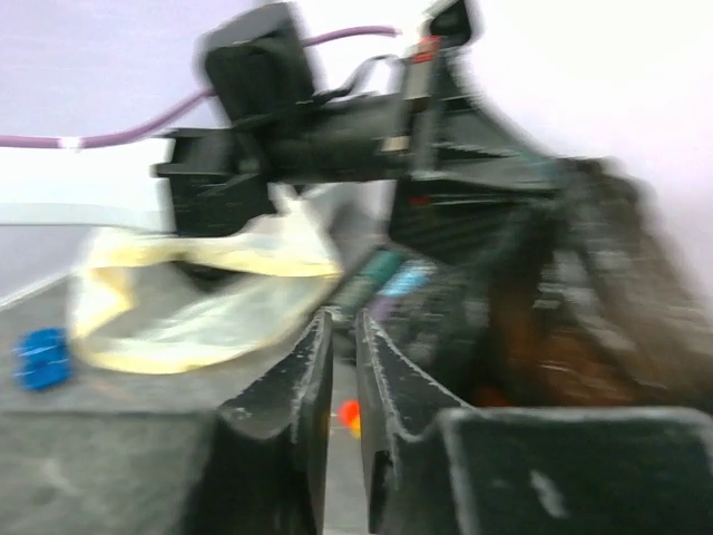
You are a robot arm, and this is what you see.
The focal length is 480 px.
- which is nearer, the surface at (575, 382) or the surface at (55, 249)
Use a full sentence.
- When the surface at (575, 382) and the surface at (55, 249) are compared by distance to the camera, the closer is the surface at (575, 382).
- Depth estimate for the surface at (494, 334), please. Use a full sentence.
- Relative to the camera, the surface at (494, 334) sits at a depth of 23.3 centimetres.
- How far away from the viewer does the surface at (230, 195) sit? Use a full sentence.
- The distance from the camera to the surface at (230, 195) is 33.1 centimetres.
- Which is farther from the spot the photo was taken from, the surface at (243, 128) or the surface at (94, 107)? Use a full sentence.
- Out of the surface at (243, 128) and the surface at (94, 107), the one further from the camera is the surface at (94, 107).
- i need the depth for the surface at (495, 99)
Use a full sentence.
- The depth of the surface at (495, 99) is 66.9 centimetres.
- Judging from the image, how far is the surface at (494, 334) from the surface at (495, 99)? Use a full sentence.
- Between the surface at (494, 334) and the surface at (495, 99), the distance is 52.6 centimetres.
